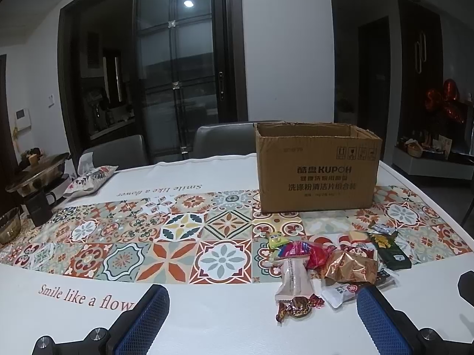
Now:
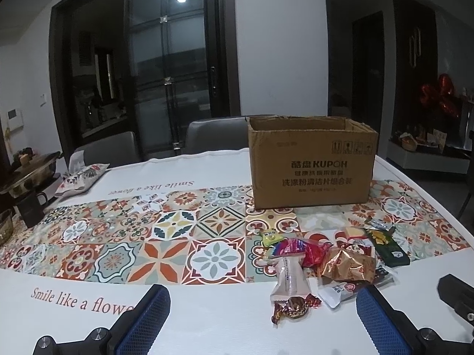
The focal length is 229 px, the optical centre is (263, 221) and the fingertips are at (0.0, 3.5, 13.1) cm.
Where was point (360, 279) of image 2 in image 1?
[362, 281]
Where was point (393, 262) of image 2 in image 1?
[394, 265]
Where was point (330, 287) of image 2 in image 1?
[333, 288]
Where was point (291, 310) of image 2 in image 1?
[295, 309]
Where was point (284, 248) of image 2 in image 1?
[289, 251]
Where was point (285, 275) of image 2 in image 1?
[290, 276]
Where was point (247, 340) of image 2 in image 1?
[250, 338]
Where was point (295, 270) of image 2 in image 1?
[300, 272]
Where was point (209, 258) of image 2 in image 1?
[216, 259]
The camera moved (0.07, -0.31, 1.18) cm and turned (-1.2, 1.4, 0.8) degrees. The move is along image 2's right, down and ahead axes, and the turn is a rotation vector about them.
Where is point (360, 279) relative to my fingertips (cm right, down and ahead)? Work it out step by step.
In image 1: (362, 281)
Lens distortion: too large to triangulate
Depth ≈ 24.5 cm
Right of the camera ≈ 11.4 cm
Down from the camera ≈ 6.8 cm
Offset = (right, down, depth) - fingertips = (11.4, 6.8, 24.5) - (0.0, 3.5, 13.1) = (11.4, 3.3, 11.4) cm
Between the fingers? no
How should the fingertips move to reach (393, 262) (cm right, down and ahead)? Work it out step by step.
In image 1: (394, 265)
Lens distortion: too large to triangulate
Depth ≈ 28.6 cm
Right of the camera ≈ 18.6 cm
Down from the camera ≈ 5.8 cm
Offset = (right, down, depth) - fingertips = (18.6, 5.8, 28.6) - (0.0, 3.5, 13.1) = (18.6, 2.3, 15.5) cm
Between the fingers? no
